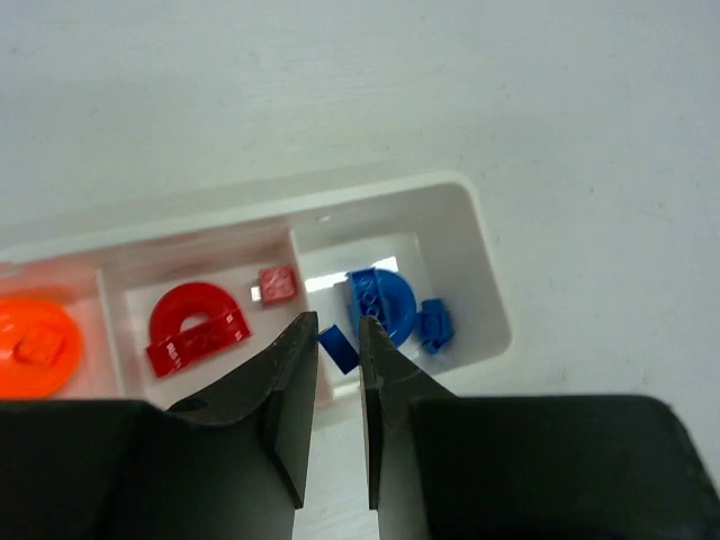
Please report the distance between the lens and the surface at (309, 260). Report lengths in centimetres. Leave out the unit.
25.0

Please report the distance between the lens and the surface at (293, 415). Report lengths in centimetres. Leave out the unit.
8.8

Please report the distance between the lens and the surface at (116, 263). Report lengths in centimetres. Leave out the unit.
18.8

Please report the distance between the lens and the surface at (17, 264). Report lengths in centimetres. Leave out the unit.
16.6

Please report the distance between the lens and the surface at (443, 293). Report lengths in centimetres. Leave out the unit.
25.4

